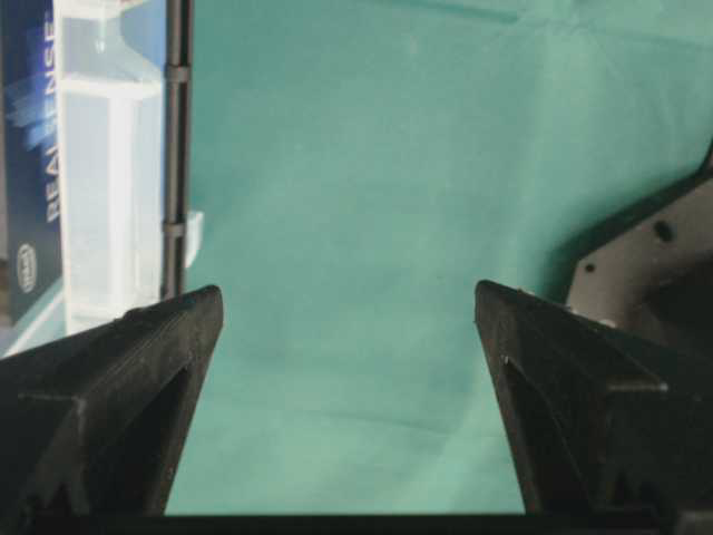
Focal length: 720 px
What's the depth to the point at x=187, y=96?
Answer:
26.5 cm
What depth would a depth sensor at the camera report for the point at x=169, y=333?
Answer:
12.4 cm
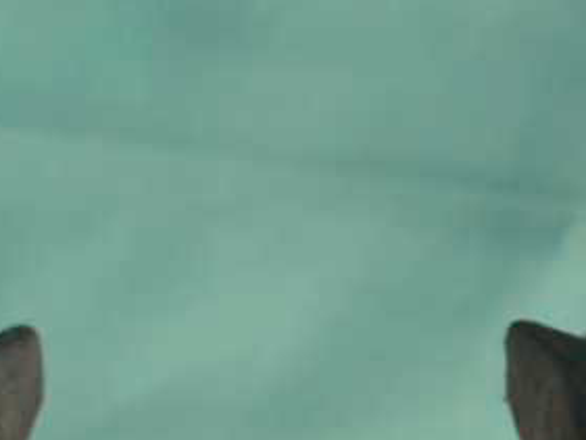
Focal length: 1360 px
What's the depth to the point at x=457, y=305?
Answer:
41.2 cm
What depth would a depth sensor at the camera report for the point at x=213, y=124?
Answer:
39.5 cm
